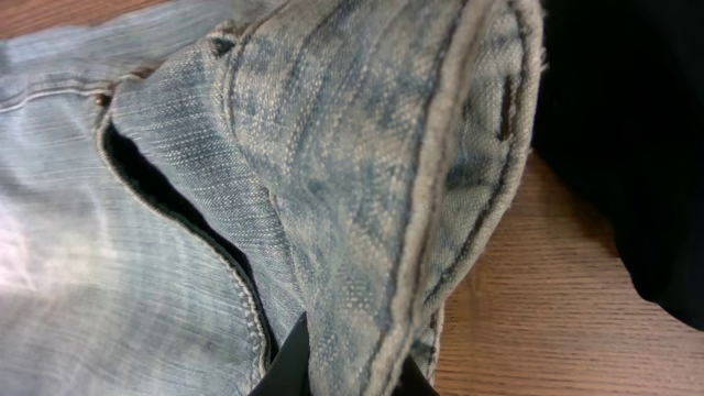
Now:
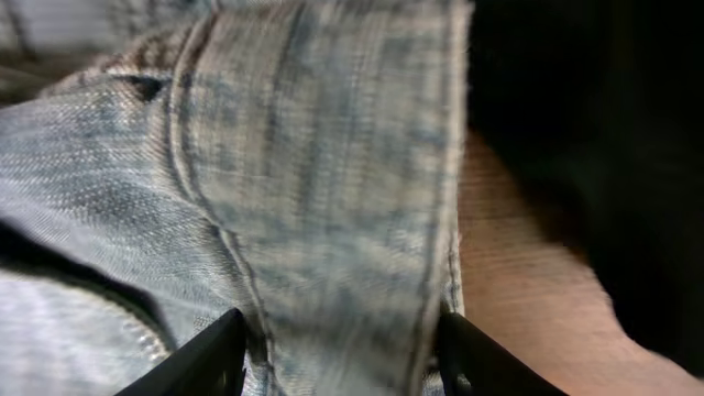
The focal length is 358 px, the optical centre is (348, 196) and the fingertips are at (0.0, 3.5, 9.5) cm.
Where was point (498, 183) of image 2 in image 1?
[552, 191]
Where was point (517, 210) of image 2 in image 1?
[564, 212]
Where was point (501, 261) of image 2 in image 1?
[551, 249]
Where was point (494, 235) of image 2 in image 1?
[547, 229]
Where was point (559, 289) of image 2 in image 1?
[594, 273]
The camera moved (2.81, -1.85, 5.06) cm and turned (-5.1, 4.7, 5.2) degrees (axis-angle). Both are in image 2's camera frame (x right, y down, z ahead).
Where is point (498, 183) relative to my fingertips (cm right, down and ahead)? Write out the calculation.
Match in image 1: (552, 191)
Lens distortion: small
Corrected for the turn = (552, 191) rotated by (5.1, -4.7, -5.2) degrees = (513, 143)
Disparity in y = 143 − 183 = -40 px
Pixels from centre = 143 − 196 = -53 px
Depth = (focal length × move down − pixels from centre × move ahead) / disparity = (358 × (-1.85) − (-53) × 5.06) / (-40) = (-662.3 − (-268.18)) / (-40) = -394.12 / (-40) = 9.9 cm
Right of the camera = (x − centre x) × depth / focal length = (498 − 348) × 9.9 / 358 = 4.1 cm
Down from the camera = (y − centre y) × depth / focal length = (183 − 196) × 9.9 / 358 = -0.4 cm
Offset = (right, down, depth) − fingertips = (4.1, -0.4, 9.9) − (0.0, 3.5, 9.5) = (4.1, -3.9, 0.4) cm
Between the fingers? no
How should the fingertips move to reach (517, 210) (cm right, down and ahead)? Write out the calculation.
Match in image 1: (564, 212)
Lens distortion: small
Corrected for the turn = (564, 212) rotated by (5.1, -4.7, -5.2) degrees = (525, 163)
Disparity in y = 163 − 210 = -47 px
Pixels from centre = 163 − 196 = -33 px
Depth = (focal length × move down − pixels from centre × move ahead) / disparity = (358 × (-1.85) − (-33) × 5.06) / (-47) = (-662.3 − (-166.98)) / (-47) = -495.32 / (-47) = 10.5 cm
Right of the camera = (x − centre x) × depth / focal length = (517 − 348) × 10.5 / 358 = 5.0 cm
Down from the camera = (y − centre y) × depth / focal length = (210 − 196) × 10.5 / 358 = 0.4 cm
Offset = (right, down, depth) − fingertips = (5.0, 0.4, 10.5) − (0.0, 3.5, 9.5) = (5.0, -3.1, 1.0) cm
Between the fingers? no
